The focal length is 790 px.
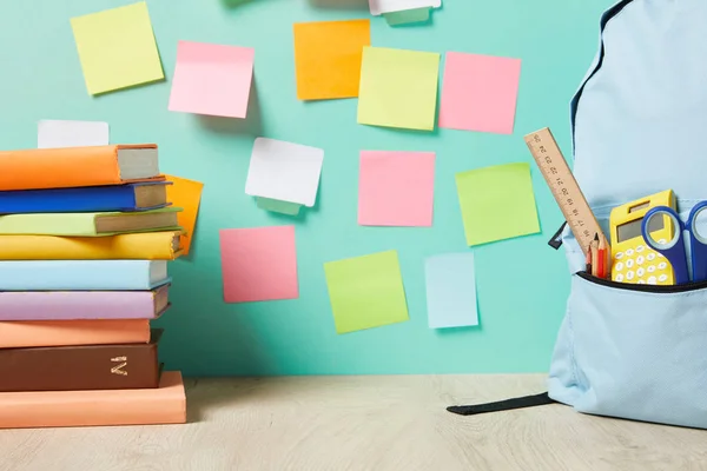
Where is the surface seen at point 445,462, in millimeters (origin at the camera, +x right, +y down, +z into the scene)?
(89, 218, 765)

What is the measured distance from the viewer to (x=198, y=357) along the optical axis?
1.10 metres

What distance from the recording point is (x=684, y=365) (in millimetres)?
824

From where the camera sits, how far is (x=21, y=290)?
883 mm

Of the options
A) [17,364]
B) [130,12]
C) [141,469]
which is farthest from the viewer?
[130,12]

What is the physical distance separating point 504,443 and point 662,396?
7.0 inches

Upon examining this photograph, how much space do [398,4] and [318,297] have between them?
0.41 m

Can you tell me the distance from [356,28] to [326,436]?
0.54 m

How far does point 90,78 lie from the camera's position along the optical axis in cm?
106

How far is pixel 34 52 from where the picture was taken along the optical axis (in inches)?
41.6

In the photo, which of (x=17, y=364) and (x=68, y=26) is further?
(x=68, y=26)

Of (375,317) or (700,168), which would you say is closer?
(700,168)

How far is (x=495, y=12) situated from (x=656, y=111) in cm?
27

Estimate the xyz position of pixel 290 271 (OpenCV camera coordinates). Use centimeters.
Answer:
(-9, 5, 109)

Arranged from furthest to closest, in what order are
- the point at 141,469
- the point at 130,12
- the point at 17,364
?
1. the point at 130,12
2. the point at 17,364
3. the point at 141,469

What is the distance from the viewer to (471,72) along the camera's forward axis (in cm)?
107

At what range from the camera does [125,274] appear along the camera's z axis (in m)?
0.87

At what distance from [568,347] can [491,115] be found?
328mm

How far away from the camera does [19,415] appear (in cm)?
86

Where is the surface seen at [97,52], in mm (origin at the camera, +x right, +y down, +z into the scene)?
(-340, -243, 1054)

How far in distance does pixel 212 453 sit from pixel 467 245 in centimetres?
47

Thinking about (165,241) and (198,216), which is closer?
(165,241)

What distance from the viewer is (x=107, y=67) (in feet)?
3.46
